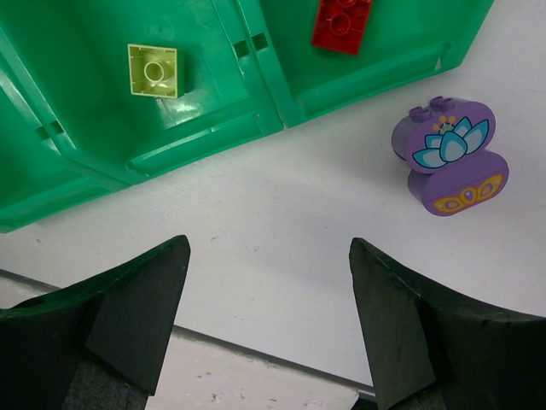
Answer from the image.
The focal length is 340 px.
1. Quick one: depth of the red brick @ (x=343, y=24)? Answer in millimeters.
211
2. the square yellow-green brick @ (x=154, y=71) further from lens than the surface at (x=476, y=250)
No
3. distance camera the surface at (x=142, y=334)
Answer in millimeters.
102
4. Tell me the distance from the camera to the surface at (x=264, y=233). Answer in millimeters.
297
5. Please determine how far apart the surface at (x=353, y=370) and the red brick @ (x=343, y=24) are. Answer in millimeters.
330
6. Need depth of the surface at (x=62, y=95) from the camera. Answer in millimeters.
187
7. Along the viewing direction, how far away is the surface at (x=187, y=155)? Answer in millimeters.
232
8. I need to know which of the surface at (x=252, y=125) and the surface at (x=353, y=370) is farther from the camera.
surface at (x=353, y=370)
